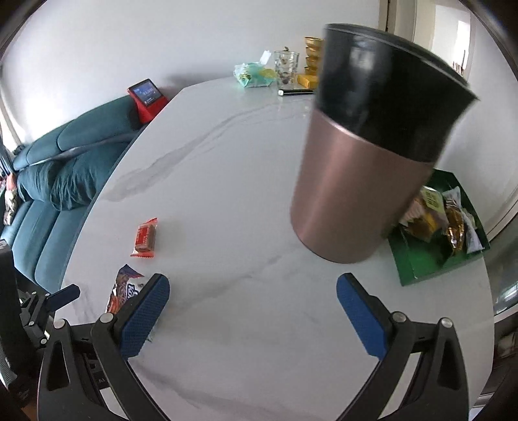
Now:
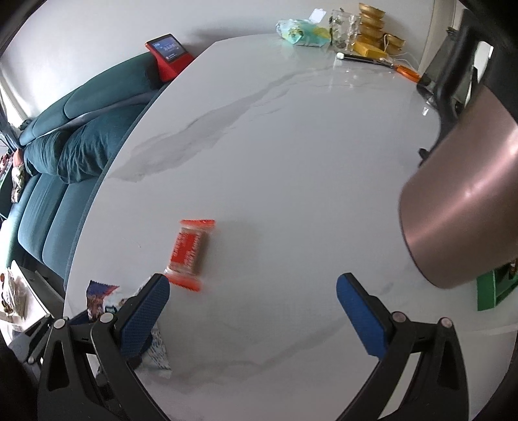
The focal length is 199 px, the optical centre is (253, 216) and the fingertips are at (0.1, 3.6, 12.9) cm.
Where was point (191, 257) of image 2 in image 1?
[146, 238]
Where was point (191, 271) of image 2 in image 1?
[147, 246]
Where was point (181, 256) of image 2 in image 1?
[141, 239]
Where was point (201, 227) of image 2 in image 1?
[150, 223]
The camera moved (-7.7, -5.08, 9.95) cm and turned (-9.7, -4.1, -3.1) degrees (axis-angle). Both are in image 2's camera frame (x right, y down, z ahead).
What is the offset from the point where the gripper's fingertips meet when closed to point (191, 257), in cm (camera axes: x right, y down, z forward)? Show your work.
In image 1: (146, 238)
Lens distortion: noticeable, but triangulation still works here
With the camera's turn undone = (146, 238) rotated by (9.7, 4.1, 3.1) degrees = (164, 199)
Parallax in y = 199 - 257 = -58 px
Pixels from centre = 199 - 216 = -17 px
Depth = (focal length * move down - pixels from centre * move ahead) / parallax = (199 * (-5.08) - (-17) * 9.95) / (-58) = (-1010.92 - (-169.15)) / (-58) = -841.77 / (-58) = 14.5 cm
Right of the camera ≈ -4.7 cm
Down from the camera ≈ 3.1 cm
Offset = (right, down, depth) - fingertips = (-4.7, 3.1, 14.5) - (0.1, 3.6, 12.9) = (-4.8, -0.5, 1.6) cm
Between the fingers? no
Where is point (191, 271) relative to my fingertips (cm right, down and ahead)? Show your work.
In image 1: (147, 246)
Lens distortion: noticeable, but triangulation still works here
With the camera's turn undone = (147, 246) rotated by (9.7, 4.1, 3.1) degrees = (165, 207)
Parallax in y = 207 - 271 = -64 px
Pixels from centre = 207 - 216 = -9 px
Depth = (focal length * move down - pixels from centre * move ahead) / parallax = (199 * (-5.08) - (-9) * 9.95) / (-64) = (-1010.92 - (-89.55)) / (-64) = -921.37 / (-64) = 14.4 cm
Right of the camera ≈ -4.8 cm
Down from the camera ≈ 4.2 cm
Offset = (right, down, depth) - fingertips = (-4.8, 4.2, 14.4) - (0.1, 3.6, 12.9) = (-4.9, 0.6, 1.5) cm
Between the fingers? maybe
